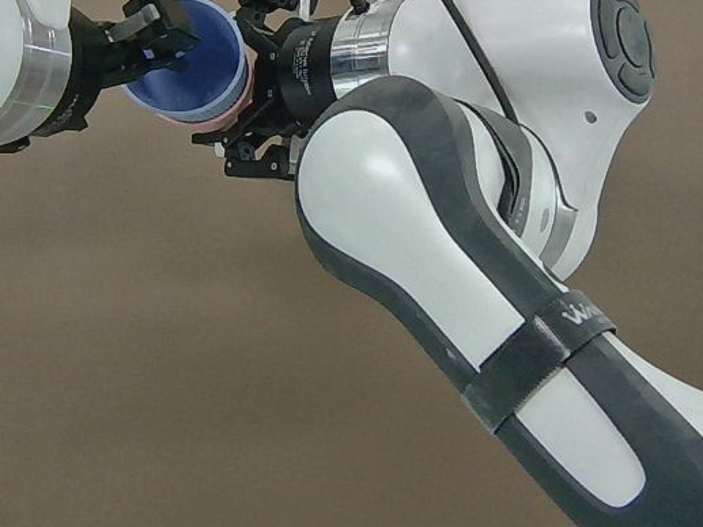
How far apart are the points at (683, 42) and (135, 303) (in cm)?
56.1
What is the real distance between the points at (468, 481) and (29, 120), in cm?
55.0
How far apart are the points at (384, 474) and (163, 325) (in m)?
0.238
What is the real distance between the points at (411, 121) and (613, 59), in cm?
11.5
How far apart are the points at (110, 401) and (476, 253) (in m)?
0.563
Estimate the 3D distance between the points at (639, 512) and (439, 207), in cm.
14.1
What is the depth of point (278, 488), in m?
0.821
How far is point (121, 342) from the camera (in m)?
0.842
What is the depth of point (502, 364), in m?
0.376
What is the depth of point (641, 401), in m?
0.350
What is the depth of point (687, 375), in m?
0.839
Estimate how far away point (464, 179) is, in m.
0.404
